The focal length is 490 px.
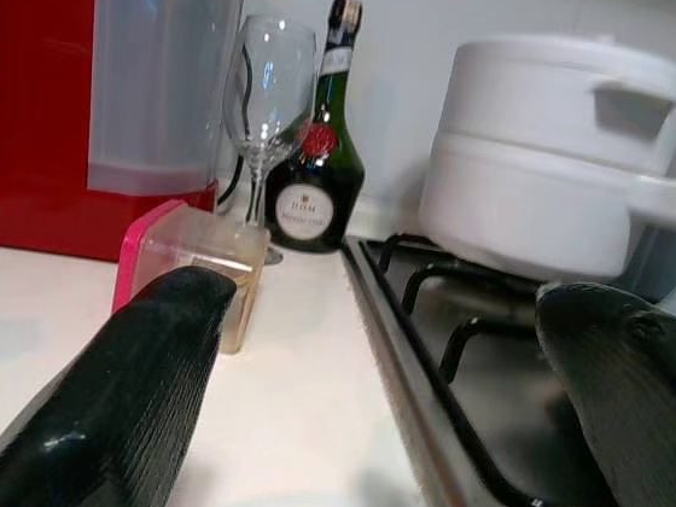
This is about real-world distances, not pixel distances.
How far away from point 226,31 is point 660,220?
13.70 inches

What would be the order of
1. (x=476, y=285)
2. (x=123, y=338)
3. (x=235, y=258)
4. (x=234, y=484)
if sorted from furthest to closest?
(x=476, y=285) > (x=235, y=258) > (x=234, y=484) > (x=123, y=338)

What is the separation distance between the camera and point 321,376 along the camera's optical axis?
0.255m

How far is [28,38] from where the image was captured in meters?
0.310

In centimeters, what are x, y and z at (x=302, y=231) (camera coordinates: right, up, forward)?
(-3.4, 2.1, 46.8)

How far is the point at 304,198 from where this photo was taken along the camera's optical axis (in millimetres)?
457

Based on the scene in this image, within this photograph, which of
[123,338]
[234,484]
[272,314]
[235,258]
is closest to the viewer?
[123,338]

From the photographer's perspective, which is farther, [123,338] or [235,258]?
[235,258]

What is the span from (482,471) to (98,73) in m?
0.321

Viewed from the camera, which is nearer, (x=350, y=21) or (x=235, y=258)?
(x=235, y=258)

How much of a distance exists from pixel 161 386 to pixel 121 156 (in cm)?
31.4

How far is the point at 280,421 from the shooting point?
20.9cm

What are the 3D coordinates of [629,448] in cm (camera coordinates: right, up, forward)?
(4.4, -3.0, 7.2)

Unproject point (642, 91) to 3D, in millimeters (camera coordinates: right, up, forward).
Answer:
(198, 105, 308)

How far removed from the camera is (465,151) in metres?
0.376

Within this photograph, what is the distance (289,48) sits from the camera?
1.291 feet

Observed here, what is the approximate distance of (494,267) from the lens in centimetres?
37.1

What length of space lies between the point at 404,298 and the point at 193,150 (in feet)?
0.649

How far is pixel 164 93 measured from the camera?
342 mm

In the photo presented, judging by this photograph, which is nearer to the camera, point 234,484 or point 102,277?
point 234,484

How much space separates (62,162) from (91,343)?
1.039ft

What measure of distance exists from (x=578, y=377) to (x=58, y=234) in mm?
355

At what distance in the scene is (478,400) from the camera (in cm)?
22.5
